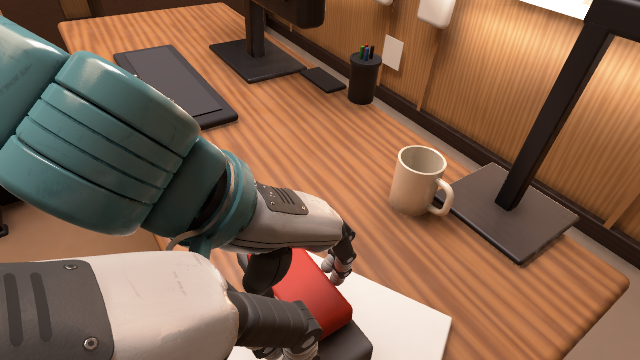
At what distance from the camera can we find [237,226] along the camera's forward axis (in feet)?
0.727

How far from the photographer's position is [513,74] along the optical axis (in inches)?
67.03

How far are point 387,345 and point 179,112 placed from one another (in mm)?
389

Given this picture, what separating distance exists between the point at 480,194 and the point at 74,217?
637 mm

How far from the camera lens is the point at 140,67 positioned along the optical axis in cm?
92.8

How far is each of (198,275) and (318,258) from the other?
0.427 m

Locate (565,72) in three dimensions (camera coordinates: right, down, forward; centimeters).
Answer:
(31.8, -13.9, 48.2)

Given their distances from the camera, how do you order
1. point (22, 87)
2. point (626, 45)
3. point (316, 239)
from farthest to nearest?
point (626, 45)
point (316, 239)
point (22, 87)

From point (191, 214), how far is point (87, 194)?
6.2 cm

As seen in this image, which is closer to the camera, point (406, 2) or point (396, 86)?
point (406, 2)

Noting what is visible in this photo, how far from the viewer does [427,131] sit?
2.199m

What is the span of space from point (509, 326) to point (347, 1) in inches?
94.25

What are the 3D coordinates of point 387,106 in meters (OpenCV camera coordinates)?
(0.435, -0.473, 2.396)

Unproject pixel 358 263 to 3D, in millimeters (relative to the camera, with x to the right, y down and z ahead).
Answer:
(56, 123, 546)

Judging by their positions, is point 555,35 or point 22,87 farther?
point 555,35

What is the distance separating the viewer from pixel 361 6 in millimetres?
2358

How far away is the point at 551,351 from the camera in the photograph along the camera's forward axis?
46.3 cm

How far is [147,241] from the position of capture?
1458 millimetres

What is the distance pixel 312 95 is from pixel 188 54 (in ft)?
1.344

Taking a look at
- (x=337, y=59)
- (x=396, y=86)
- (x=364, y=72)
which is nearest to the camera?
(x=364, y=72)

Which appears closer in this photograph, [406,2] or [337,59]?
[406,2]

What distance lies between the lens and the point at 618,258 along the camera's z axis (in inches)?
60.94

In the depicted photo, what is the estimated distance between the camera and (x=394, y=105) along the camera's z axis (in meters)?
2.351
